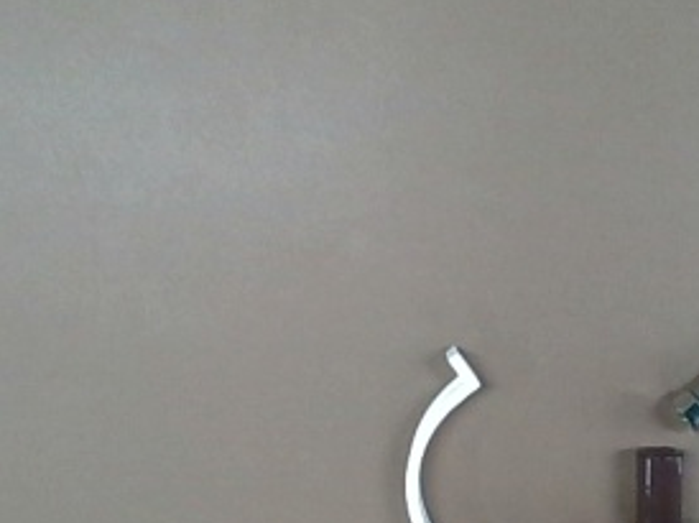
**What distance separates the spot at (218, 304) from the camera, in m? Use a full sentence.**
From where the picture was taken, the spot at (218, 304) is about 0.644 metres away.

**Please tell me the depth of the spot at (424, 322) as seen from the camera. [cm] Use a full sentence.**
From the viewpoint of this photo, the spot at (424, 322) is 62.8 centimetres away.

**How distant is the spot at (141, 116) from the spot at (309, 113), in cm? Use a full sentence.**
distance from the spot at (309, 113) to the spot at (141, 116) is roughly 10.6 centimetres

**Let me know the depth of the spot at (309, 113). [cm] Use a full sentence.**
The camera sees the spot at (309, 113) at a depth of 63.4 centimetres.

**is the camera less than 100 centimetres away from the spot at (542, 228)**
yep

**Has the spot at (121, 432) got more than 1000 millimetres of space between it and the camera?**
nope

